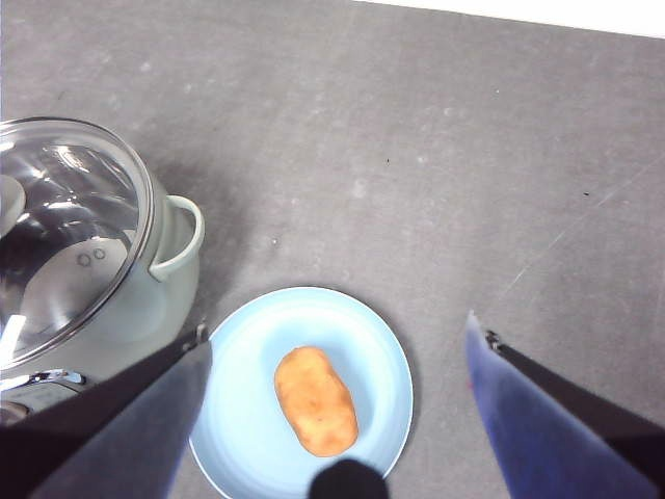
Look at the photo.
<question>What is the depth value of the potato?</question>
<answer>about 38.0 centimetres</answer>
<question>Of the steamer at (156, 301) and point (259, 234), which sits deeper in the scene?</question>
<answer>point (259, 234)</answer>
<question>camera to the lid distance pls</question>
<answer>about 48.8 centimetres</answer>
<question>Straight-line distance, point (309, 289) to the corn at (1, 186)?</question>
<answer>not visible</answer>
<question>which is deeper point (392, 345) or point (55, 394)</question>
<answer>point (392, 345)</answer>
